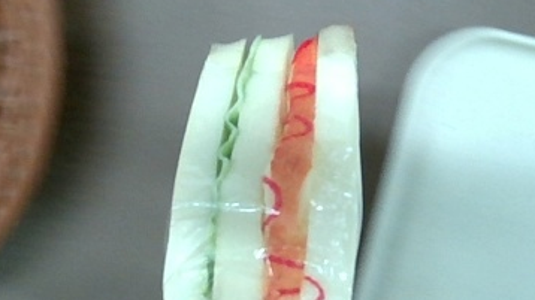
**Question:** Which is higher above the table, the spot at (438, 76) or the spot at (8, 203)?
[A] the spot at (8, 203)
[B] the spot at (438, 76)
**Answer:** [A] the spot at (8, 203)

